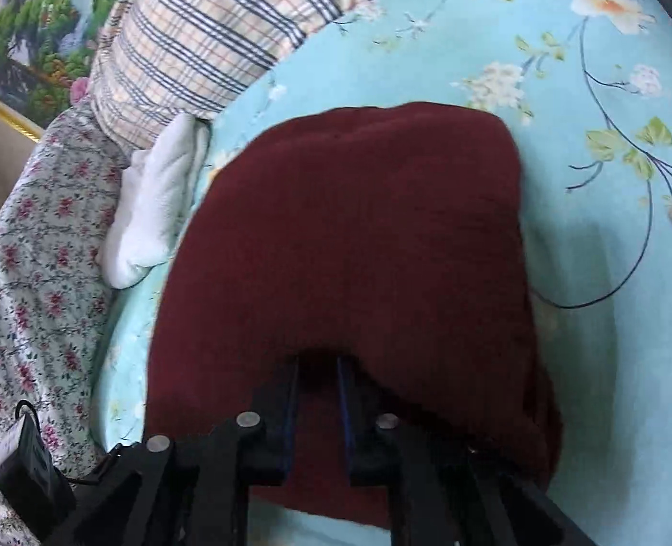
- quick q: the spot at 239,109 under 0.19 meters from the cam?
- no
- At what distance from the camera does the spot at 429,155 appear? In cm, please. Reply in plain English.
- Along the camera's viewing axis, the spot at 429,155 is 12.9 centimeters out.
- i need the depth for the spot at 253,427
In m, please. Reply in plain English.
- The z-distance from the camera to the spot at 253,427 is 0.068 meters.
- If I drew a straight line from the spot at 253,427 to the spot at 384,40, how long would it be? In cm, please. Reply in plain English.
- Between the spot at 253,427 and the spot at 384,40, the distance is 39.1 centimeters.
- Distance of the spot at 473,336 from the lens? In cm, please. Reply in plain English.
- From where the picture was taken, the spot at 473,336 is about 9.0 centimeters away.
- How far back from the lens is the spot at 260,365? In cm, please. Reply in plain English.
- From the lens, the spot at 260,365 is about 12.2 centimeters away.
